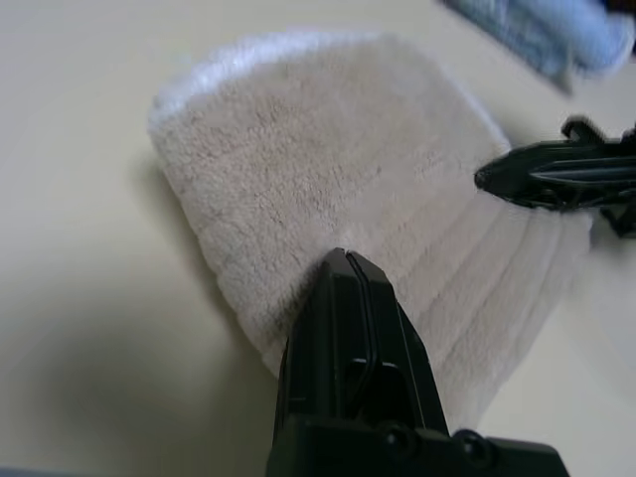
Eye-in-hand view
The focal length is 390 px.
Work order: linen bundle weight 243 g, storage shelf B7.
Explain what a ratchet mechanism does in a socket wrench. It lets the handle swing back freely while turning the fastener in only one direction.
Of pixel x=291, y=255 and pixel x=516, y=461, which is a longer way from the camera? Pixel x=291, y=255.
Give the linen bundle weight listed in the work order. 243 g
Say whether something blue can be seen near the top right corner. Yes, it can.
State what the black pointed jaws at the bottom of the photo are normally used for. They are used for gripping and picking up objects.
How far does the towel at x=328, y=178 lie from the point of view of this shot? 17.4 centimeters.
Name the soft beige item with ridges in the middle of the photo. A towel or cloth
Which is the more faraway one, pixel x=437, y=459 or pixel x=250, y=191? Pixel x=250, y=191.
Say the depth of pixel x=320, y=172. 17.3 centimeters.
